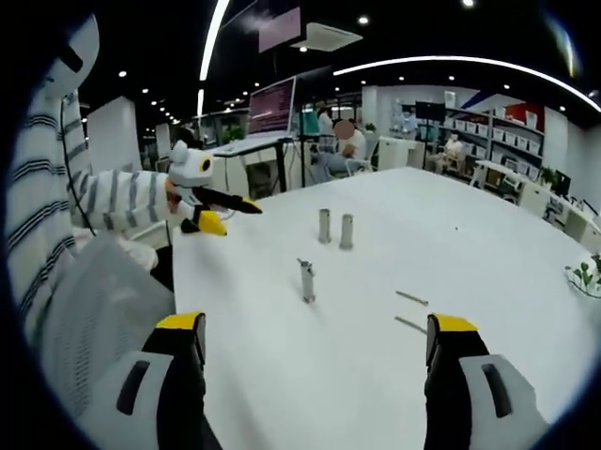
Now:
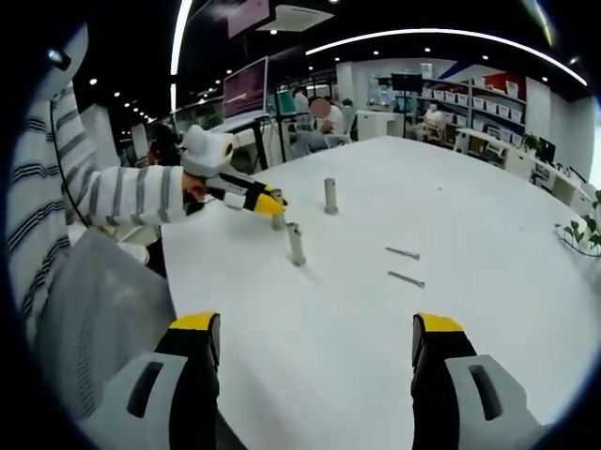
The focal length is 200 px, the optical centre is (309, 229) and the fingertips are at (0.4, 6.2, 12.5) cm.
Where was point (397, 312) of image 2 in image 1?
[400, 359]
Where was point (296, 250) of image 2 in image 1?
[307, 288]
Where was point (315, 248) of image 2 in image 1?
[326, 286]
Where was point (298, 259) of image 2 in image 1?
[308, 296]
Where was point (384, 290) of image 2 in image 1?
[391, 335]
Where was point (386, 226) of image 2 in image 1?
[398, 267]
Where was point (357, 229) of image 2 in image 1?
[369, 269]
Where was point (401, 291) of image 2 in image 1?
[407, 337]
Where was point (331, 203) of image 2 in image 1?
[347, 240]
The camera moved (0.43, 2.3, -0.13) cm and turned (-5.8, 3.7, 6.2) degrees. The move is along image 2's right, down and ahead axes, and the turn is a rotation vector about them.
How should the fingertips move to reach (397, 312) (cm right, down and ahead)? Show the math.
In image 1: (400, 359)
Lens distortion: too large to triangulate
Depth by eye: about 19.1 cm
Right of the camera: about 9.7 cm
Down from the camera: about 9.2 cm
From the fingertips = (right, down, depth) - fingertips = (9.7, 9.2, 19.1) - (0.4, 6.2, 12.5) = (9.3, 3.0, 6.6) cm
Is that point where the fingertips would close? no
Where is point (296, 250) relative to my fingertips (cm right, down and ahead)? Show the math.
In image 1: (307, 288)
Lens distortion: too large to triangulate
Depth by eye: about 25.5 cm
Right of the camera = (x - centre x) * depth / focal length = (296 - 309) * 25.5 / 200 = -1.7 cm
Down from the camera = (y - centre y) * depth / focal length = (250 - 229) * 25.5 / 200 = 2.7 cm
From the fingertips = (right, down, depth) - fingertips = (-1.7, 2.7, 25.5) - (0.4, 6.2, 12.5) = (-2.1, -3.5, 13.0) cm
Is that point where the fingertips would close? no
